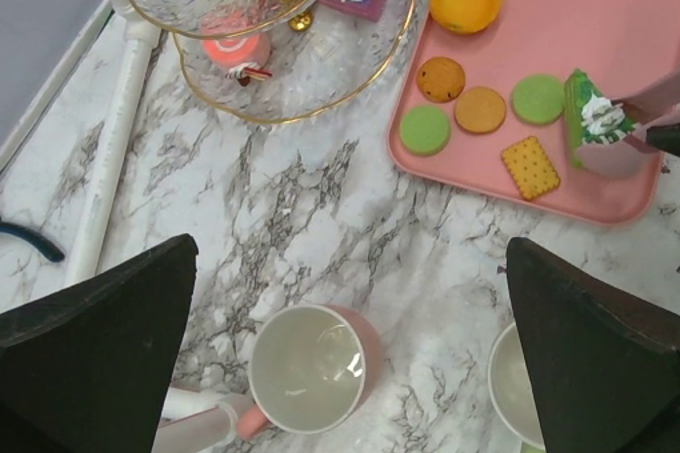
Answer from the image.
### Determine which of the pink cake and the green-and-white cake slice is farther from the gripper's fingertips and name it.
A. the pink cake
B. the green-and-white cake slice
A

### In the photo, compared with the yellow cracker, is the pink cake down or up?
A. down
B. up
B

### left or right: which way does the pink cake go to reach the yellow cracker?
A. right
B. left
A

